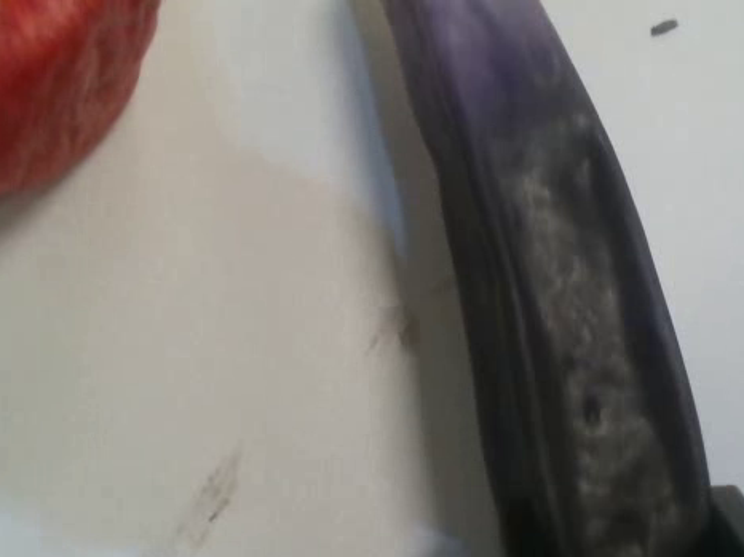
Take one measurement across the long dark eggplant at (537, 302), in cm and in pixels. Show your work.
Actual size ≈ 3.6 cm
Edges: (464, 319), (656, 276)
Apparent size = √((656 − 464)² + (319 − 276)²) = 197 px
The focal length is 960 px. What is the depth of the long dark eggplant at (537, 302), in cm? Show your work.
Distance = focal length × actual size / apparent size = 960 × 3.6 / 197 = 17.5 cm
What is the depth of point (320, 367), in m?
0.22
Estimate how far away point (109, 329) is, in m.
0.21
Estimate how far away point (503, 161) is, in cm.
17.1
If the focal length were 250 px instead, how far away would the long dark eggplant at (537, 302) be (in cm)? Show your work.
Distance = focal length × actual size / apparent size = 250 × 3.6 / 197 = 4.6 cm
